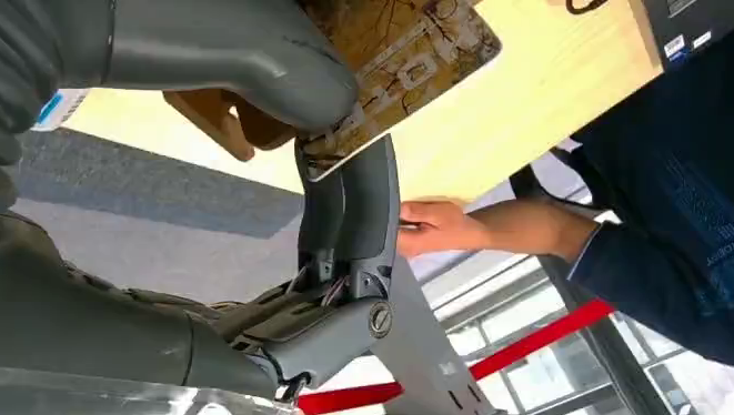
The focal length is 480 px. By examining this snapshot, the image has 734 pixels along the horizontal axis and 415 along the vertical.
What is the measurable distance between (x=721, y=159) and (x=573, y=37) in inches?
11.84

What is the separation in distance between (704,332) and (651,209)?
0.499 ft

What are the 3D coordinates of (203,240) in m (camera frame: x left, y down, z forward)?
(0.689, 0.138, 1.993)

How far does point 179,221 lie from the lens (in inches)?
71.25

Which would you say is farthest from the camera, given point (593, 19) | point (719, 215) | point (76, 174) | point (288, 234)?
point (288, 234)

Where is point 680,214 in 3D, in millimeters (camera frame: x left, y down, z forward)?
(-371, 8, 585)

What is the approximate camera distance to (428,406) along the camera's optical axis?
1.100 m

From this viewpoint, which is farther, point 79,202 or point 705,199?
point 79,202

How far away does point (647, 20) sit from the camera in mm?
379

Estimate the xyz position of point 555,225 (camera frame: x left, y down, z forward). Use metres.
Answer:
(-0.228, 0.022, 0.596)

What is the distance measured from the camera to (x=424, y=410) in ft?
3.617

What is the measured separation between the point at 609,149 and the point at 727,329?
0.251 metres

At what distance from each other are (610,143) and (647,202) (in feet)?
0.307

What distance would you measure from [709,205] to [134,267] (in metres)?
1.993

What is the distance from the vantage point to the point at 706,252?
1.854 feet

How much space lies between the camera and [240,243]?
6.988 ft

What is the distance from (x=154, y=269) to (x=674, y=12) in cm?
208.5

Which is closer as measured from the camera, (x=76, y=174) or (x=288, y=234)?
(x=76, y=174)

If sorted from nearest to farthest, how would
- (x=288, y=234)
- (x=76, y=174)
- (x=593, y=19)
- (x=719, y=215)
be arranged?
(x=593, y=19)
(x=719, y=215)
(x=76, y=174)
(x=288, y=234)

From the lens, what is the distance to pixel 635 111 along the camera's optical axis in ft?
2.030

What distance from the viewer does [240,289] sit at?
2.572m

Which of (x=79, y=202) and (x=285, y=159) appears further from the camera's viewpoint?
(x=79, y=202)

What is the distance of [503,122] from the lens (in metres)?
0.460
